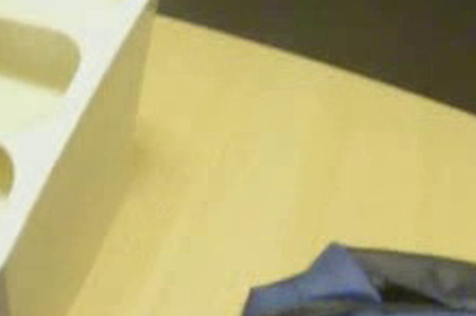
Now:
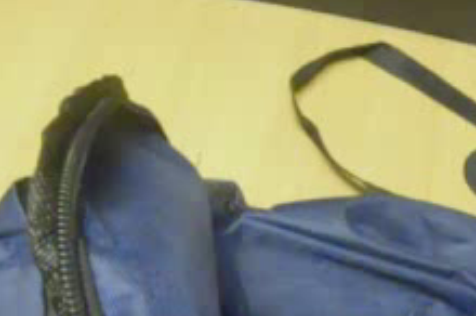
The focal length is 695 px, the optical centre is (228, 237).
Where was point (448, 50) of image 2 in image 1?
out of view
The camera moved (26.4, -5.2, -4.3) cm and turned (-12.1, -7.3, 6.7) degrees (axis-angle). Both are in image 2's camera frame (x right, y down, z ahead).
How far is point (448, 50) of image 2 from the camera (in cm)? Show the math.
In image 1: out of view, so can't triangulate
Depth by eye ≈ 57.5 cm
